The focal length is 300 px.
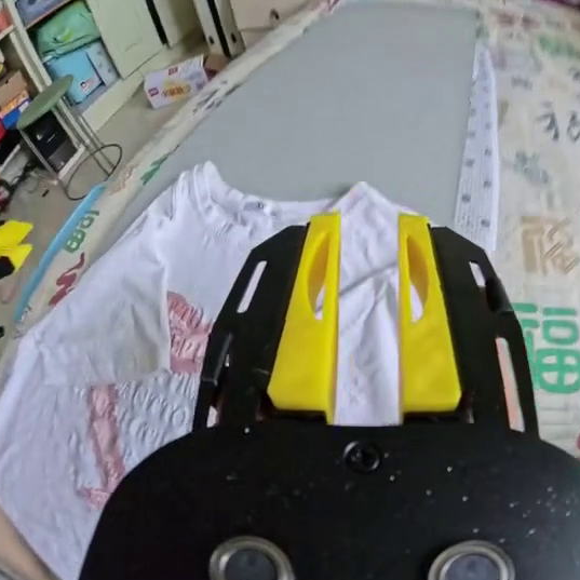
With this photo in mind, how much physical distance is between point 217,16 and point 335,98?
1512mm

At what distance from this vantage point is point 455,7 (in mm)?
574

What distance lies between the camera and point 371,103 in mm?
405

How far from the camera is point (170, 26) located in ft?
5.268

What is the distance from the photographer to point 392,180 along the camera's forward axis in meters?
0.328

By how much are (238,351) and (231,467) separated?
0.030m

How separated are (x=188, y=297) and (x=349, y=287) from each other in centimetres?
17.3

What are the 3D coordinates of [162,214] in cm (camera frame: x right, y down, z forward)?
(-17.7, -9.4, 39.5)

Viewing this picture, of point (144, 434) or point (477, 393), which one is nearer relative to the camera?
point (477, 393)

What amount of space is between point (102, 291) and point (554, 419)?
0.514 metres

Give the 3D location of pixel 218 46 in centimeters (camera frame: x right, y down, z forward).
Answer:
(-52.6, -140.3, 144.6)

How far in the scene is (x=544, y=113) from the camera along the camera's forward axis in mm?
320

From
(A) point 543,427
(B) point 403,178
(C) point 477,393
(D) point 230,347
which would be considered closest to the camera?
(C) point 477,393

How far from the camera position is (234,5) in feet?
3.553

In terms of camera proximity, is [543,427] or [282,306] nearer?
[282,306]

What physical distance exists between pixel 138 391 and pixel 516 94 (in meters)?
0.716

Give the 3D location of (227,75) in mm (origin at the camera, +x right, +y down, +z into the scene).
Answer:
(-179, -494, 607)

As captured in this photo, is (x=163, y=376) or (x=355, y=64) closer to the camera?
(x=163, y=376)

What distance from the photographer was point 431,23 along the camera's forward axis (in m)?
0.522

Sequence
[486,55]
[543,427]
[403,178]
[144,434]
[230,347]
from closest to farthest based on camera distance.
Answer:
[230,347] < [543,427] < [144,434] < [403,178] < [486,55]

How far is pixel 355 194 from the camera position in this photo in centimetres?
31.3

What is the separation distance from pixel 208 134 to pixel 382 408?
47.2 cm

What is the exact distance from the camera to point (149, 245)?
37.9 cm
